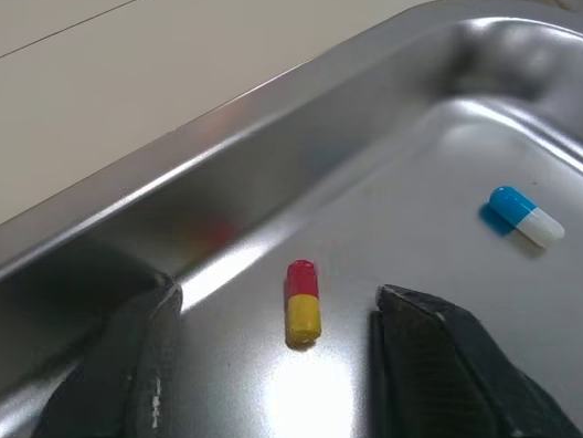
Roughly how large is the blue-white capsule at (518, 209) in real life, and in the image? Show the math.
Actual size ≈ 2.1 cm
Edge pixels: (494, 190), (556, 240)
Size in the image = √((556 − 494)² + (240 − 190)²) = 80 px
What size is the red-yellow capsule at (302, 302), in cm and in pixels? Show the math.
Actual size ≈ 2.1 cm
Edge pixels: (302, 260), (303, 345)
Size in the image = √((303 − 302)² + (345 − 260)²) = 85 px
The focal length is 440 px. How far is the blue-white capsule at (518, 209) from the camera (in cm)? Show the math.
Depth = focal length × actual size ÷ size in the image = 440 × 2.1 ÷ 80 = 11.6 cm
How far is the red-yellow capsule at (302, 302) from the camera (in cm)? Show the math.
Depth = focal length × actual size ÷ size in the image = 440 × 2.1 ÷ 85 = 10.9 cm
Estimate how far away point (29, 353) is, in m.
0.089
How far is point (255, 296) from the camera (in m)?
0.111
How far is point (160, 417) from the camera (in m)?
0.080
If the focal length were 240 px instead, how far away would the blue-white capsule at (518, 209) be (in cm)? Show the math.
Depth = focal length × actual size ÷ size in the image = 240 × 2.1 ÷ 80 = 6.3 cm
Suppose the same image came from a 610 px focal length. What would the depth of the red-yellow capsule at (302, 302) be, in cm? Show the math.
Depth = focal length × actual size ÷ size in the image = 610 × 2.1 ÷ 85 = 15.1 cm
